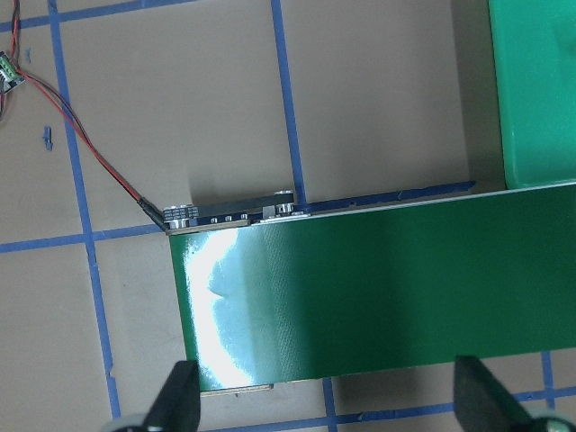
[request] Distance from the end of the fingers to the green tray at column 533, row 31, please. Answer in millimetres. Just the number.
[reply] 446
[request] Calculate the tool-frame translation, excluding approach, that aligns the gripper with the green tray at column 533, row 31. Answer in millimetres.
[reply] right: 240, up: 221
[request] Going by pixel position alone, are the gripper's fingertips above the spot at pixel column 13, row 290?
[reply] no
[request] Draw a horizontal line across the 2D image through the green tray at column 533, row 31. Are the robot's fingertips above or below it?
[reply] below
